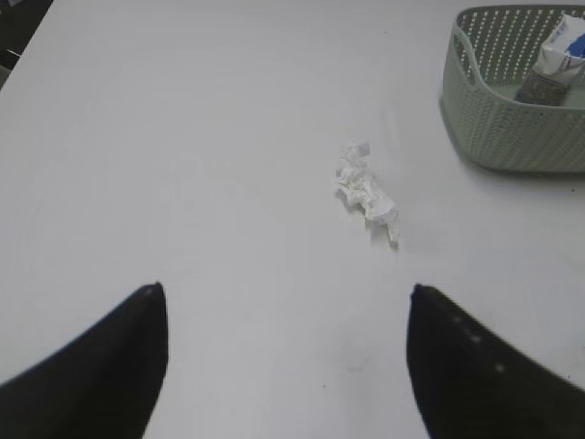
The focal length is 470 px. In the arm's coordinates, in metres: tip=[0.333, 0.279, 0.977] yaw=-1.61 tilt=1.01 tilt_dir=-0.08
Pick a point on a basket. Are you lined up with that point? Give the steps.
Basket: at (508, 130)
Where the gripper would land if it went straight down: below the picture
Gap right in the picture ~ 0.200 m
Gap up in the picture ~ 0.238 m
Picture right, in the arm's axes = (cos(yaw), sin(yaw)) = (cos(-1.61), sin(-1.61)) = (-0.039, -0.999)
Picture up, in the arm's axes = (-sin(yaw), cos(yaw)) = (0.999, -0.039)
Move = gap right * picture right + gap up * picture up = 0.200 * (-0.039, -0.999) + 0.238 * (0.999, -0.039) = (0.230, -0.209) m
Target = tip + move = (0.333, 0.279) + (0.230, -0.209) = (0.563, 0.070) m
Distance to move = sqrt(0.230**2 + (-0.209)**2) = 0.311 m
Lined up (within 0.02 m)? 0.311 >= 0.02, so no
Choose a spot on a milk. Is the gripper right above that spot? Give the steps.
Milk: at (558, 59)
Where the gripper would land if it went straight down: below the picture
Gap right in the picture ~ 0.237 m
Gap up in the picture ~ 0.284 m
Picture right, in the arm's axes = (cos(yaw), sin(yaw)) = (cos(-1.61), sin(-1.61)) = (-0.039, -0.999)
Picture up, in the arm's axes = (-sin(yaw), cos(yaw)) = (0.999, -0.039)
Move = gap right * picture right + gap up * picture up = 0.237 * (-0.039, -0.999) + 0.284 * (0.999, -0.039) = (0.274, -0.248) m
Target = tip + move = (0.333, 0.279) + (0.274, -0.248) = (0.607, 0.031) m
Distance to move = sqrt(0.274**2 + (-0.248)**2) = 0.370 m
Lined up (within 0.02 m)? 0.370 >= 0.02, so no
